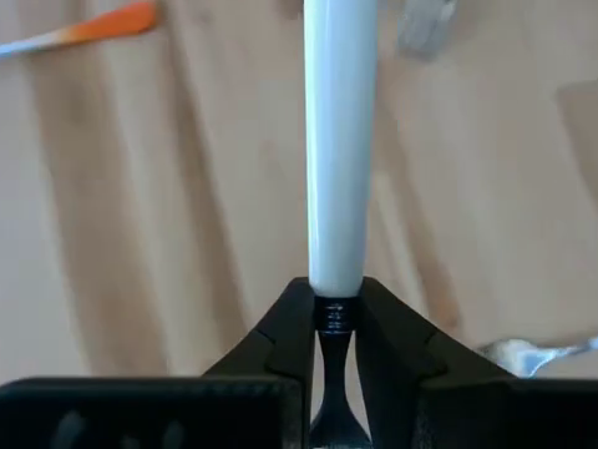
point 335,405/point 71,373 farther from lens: point 71,373
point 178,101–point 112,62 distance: 4.3 cm
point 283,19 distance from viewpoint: 21.4 cm
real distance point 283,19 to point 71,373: 21.3 cm
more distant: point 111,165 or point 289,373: point 111,165
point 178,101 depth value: 21.3 cm
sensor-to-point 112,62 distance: 21.7 cm
